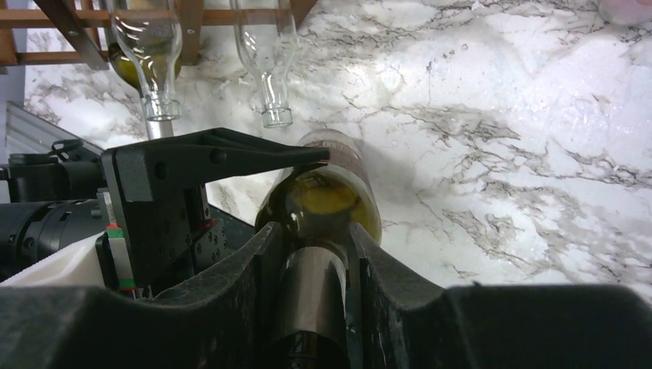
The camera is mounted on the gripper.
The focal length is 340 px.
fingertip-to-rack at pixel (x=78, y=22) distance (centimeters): 30.8
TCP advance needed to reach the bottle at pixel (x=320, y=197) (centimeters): 2.8
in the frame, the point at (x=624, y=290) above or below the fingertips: below
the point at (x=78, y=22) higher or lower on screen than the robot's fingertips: higher
